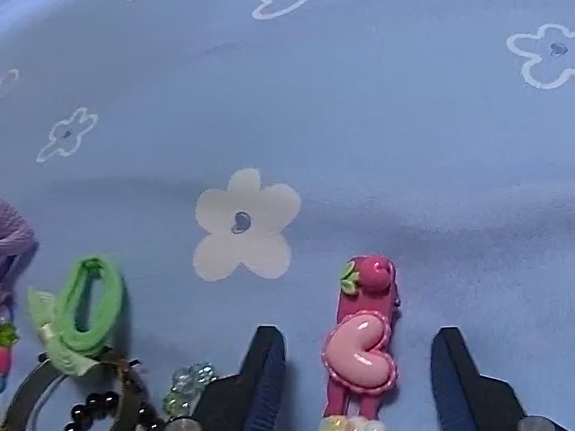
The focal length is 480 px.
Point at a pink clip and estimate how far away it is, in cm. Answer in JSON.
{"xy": [363, 372], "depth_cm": 11.4}
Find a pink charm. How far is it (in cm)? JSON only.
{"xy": [1, 358], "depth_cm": 15.4}
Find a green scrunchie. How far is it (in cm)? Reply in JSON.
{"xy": [74, 348], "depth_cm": 13.2}
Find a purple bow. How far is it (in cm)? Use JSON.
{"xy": [10, 236], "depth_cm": 17.6}
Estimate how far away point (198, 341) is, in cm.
14.0
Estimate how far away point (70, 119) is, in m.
0.234
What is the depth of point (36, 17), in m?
0.359
